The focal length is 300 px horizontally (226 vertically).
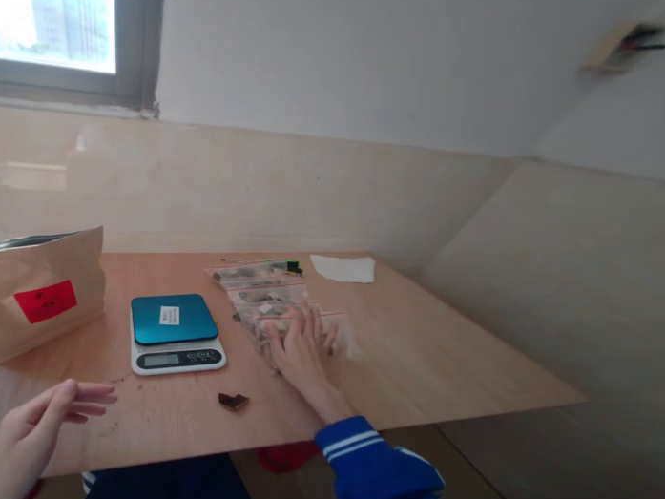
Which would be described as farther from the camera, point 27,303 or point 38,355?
point 38,355

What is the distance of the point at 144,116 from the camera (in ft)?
1.517

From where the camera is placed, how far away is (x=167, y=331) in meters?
0.401

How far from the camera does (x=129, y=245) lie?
0.544 metres

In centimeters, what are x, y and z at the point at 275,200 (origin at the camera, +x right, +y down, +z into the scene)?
(-12.0, -14.8, 70.2)

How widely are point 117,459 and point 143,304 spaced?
264mm

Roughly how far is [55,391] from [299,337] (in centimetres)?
29.9

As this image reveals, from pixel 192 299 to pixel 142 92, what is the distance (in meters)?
0.486

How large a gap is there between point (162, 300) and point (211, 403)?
0.221 metres

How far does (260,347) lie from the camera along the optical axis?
0.464m

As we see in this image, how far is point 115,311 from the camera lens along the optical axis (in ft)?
1.377

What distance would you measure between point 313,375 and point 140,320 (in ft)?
0.862

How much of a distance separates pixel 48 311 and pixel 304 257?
2.020ft

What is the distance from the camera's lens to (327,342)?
450mm

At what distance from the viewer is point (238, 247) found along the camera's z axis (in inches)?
27.71

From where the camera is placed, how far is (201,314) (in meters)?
0.458

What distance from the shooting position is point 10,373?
258 millimetres

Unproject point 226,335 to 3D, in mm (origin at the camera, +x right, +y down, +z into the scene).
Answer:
(-160, 189, 474)

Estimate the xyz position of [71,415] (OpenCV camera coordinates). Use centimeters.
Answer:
(-23.8, 22.0, 22.1)
